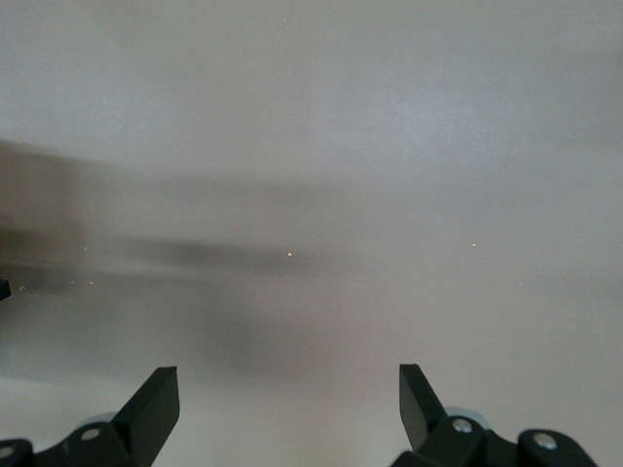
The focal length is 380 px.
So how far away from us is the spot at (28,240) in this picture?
Depth: 22.6 in.
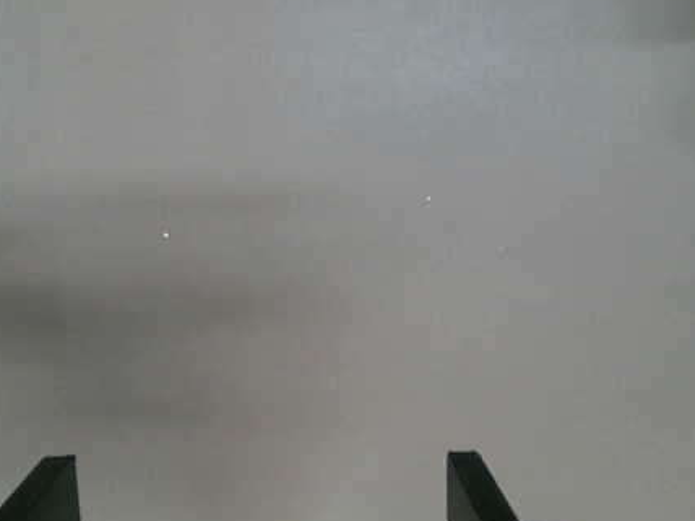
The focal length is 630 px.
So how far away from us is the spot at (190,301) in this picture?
Depth: 23.5 in.
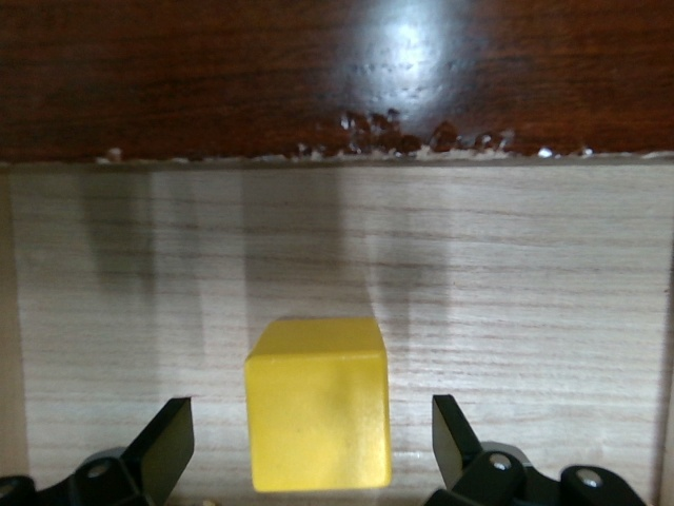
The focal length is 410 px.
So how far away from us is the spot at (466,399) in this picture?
Depth: 7.4 in.
